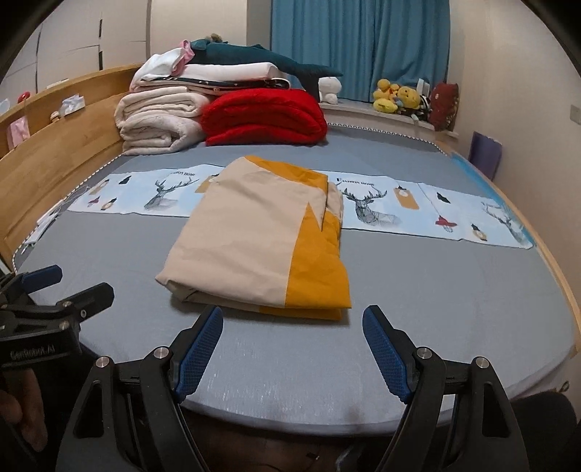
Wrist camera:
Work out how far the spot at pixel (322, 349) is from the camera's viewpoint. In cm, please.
Close to 28.5 cm.
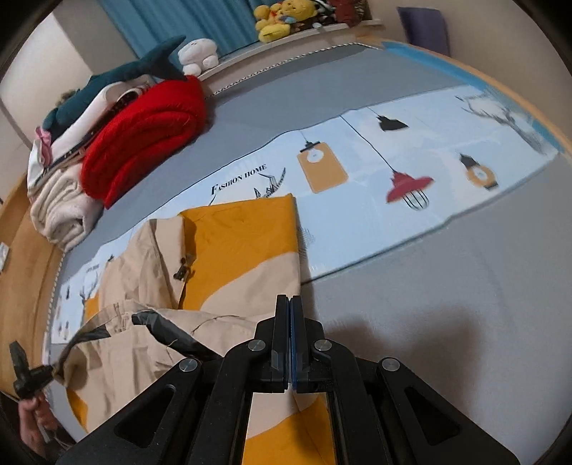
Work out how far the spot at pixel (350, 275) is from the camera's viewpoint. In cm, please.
Close to 23.2 cm.
